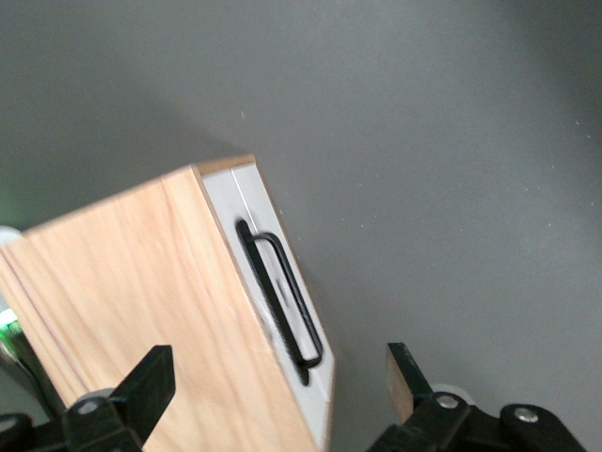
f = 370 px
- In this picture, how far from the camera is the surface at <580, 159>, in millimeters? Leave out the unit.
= 468
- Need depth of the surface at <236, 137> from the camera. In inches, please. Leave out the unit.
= 20.6
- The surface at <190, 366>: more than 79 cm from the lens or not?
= no
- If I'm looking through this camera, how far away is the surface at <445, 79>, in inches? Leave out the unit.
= 18.4
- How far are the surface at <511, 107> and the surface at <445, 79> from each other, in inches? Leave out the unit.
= 3.6
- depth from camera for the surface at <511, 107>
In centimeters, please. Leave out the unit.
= 46.4
